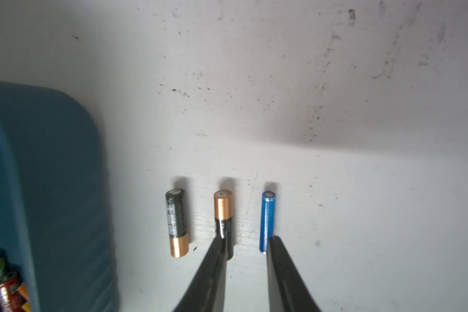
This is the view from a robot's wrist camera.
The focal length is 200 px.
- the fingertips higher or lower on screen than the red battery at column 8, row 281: Higher
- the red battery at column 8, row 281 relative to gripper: Left 220 millimeters; down 109 millimeters; forward 44 millimeters
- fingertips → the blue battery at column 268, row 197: 52 millimeters
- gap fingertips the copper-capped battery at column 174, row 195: 74 millimeters
